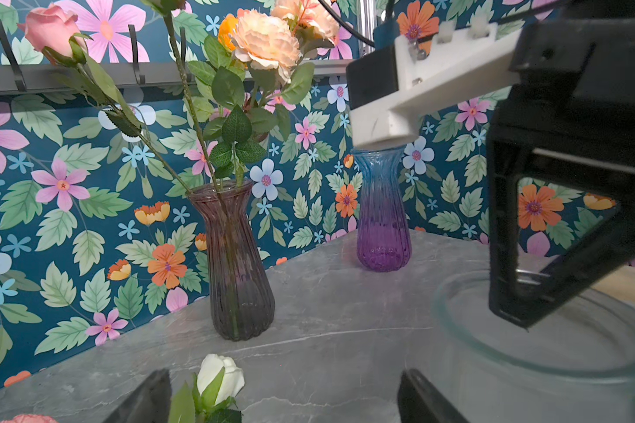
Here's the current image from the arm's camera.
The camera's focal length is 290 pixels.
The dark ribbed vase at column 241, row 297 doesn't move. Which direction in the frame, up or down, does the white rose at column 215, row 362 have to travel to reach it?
Up.
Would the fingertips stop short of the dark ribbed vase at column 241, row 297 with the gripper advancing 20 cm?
Yes.
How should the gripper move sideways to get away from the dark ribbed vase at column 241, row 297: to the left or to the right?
Right.
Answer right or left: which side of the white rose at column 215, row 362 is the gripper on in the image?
Right.
